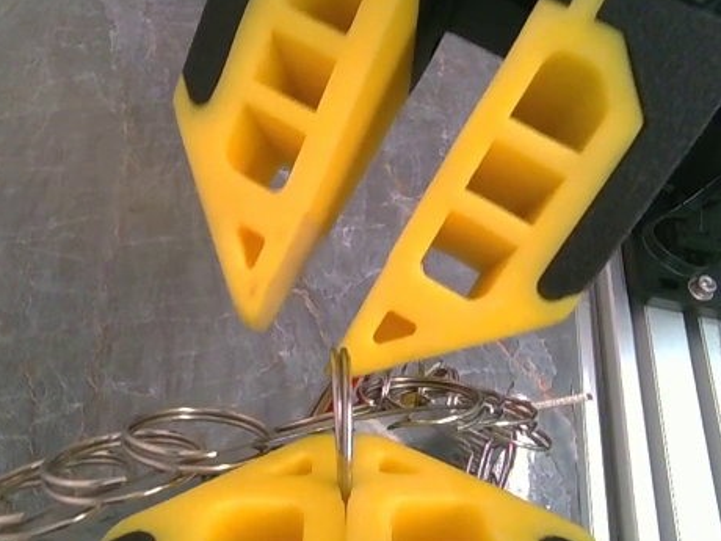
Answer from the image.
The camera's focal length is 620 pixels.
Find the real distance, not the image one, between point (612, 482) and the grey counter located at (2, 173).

13.0in

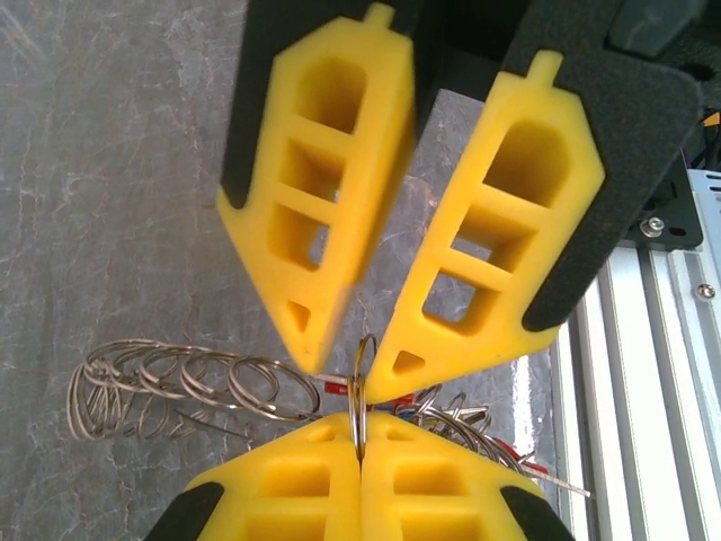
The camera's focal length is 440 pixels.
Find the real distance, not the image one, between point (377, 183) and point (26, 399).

10.7in

